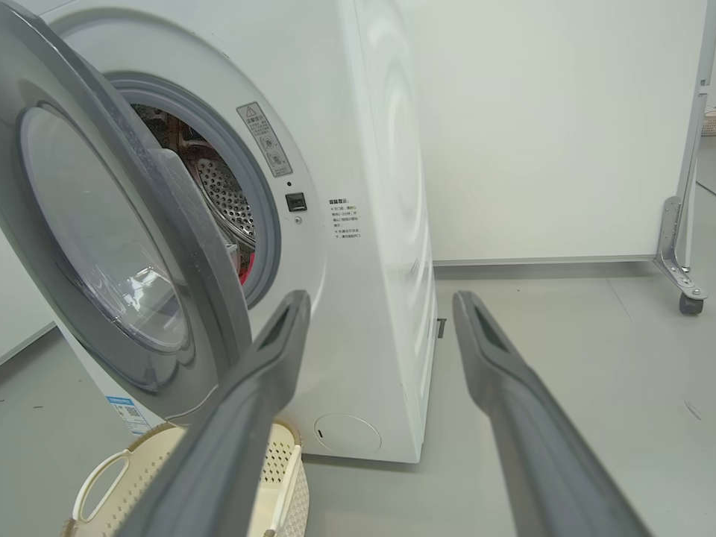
camera-to-surface at x=217, y=21 distance: 0.345 meters
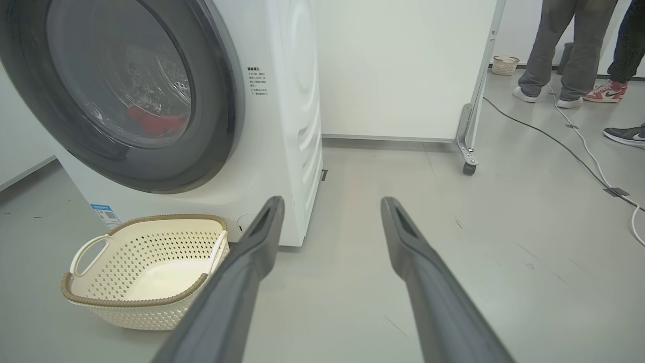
camera-to-surface at x=586, y=120 distance: 1.301 meters
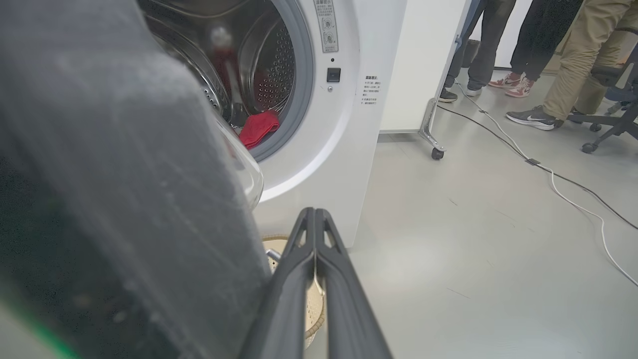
camera-to-surface at x=561, y=335 distance: 0.521 meters
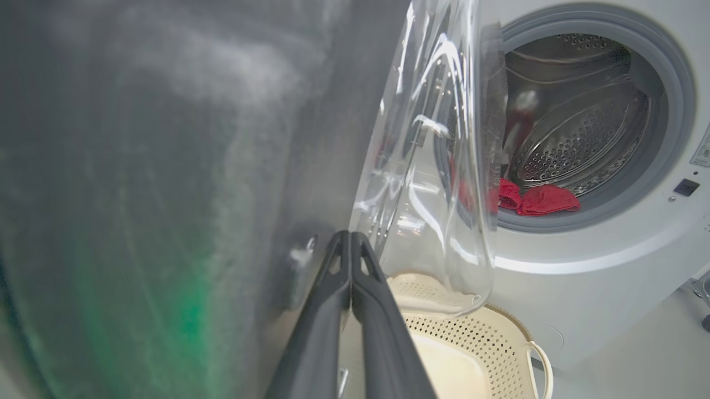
camera-to-surface at x=623, y=16 distance: 0.295 meters
